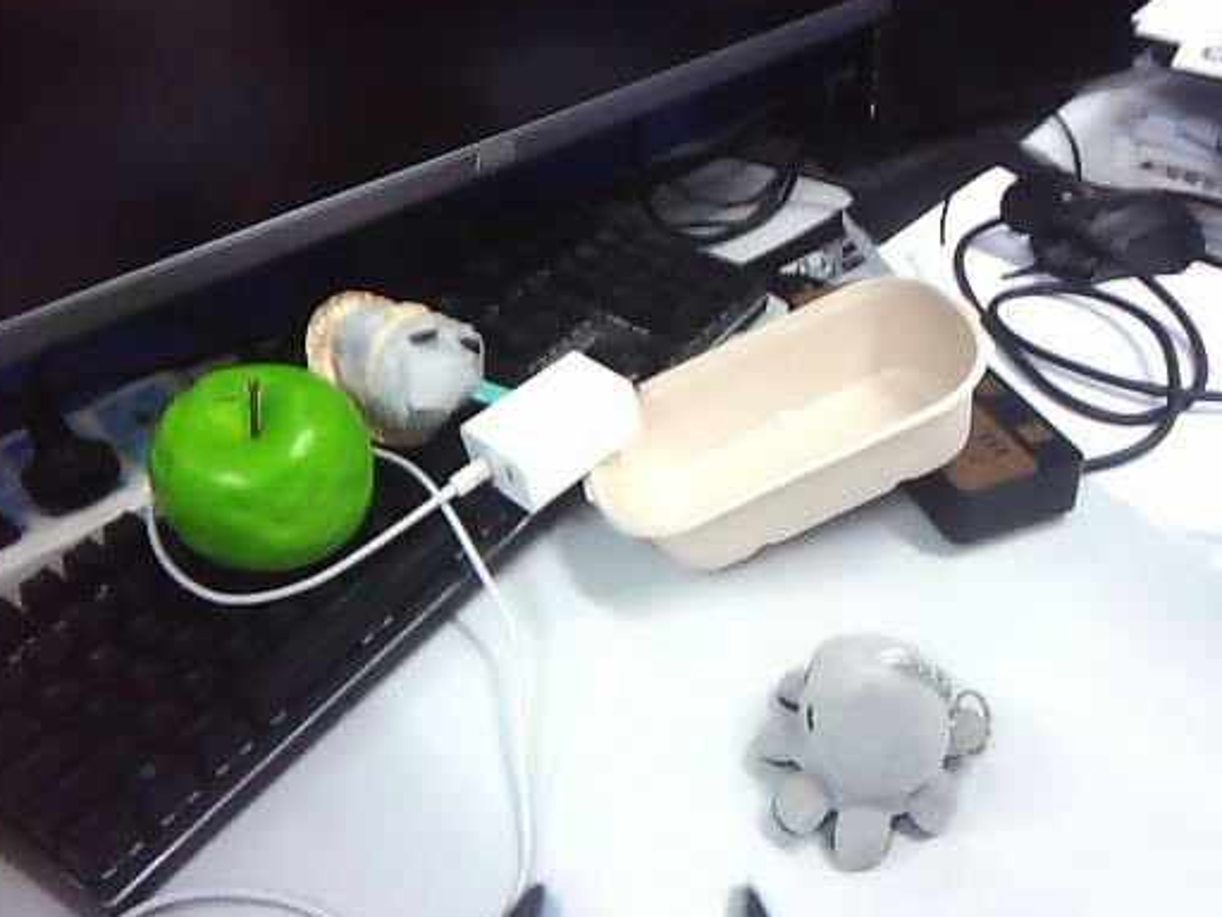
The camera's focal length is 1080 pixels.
Operator: With the gripper opened to 200mm, will the octopus fit between the fingers? Write 1 for yes and 0 for no.
Robot: 1
